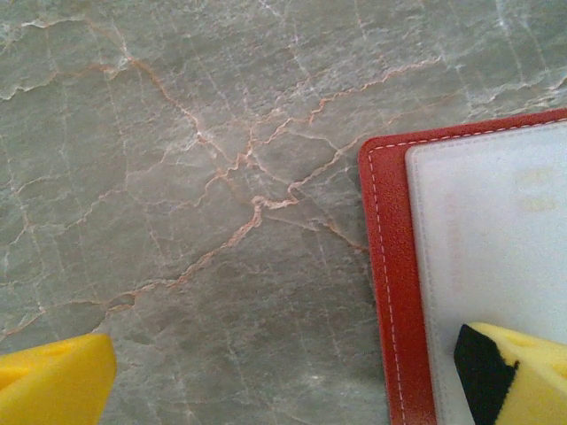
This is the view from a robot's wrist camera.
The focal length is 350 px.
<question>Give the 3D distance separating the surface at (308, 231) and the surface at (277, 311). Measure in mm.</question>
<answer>28 mm</answer>
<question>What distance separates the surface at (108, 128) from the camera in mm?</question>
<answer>117 mm</answer>
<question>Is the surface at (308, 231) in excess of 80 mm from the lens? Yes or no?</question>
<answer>Yes</answer>
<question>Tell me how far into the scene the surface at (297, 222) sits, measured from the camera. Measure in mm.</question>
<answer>109 mm</answer>
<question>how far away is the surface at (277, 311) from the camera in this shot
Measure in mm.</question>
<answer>112 mm</answer>
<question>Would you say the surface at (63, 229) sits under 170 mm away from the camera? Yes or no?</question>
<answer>Yes</answer>
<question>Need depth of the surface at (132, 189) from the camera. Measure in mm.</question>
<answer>117 mm</answer>
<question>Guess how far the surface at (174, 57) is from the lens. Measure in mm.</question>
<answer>113 mm</answer>
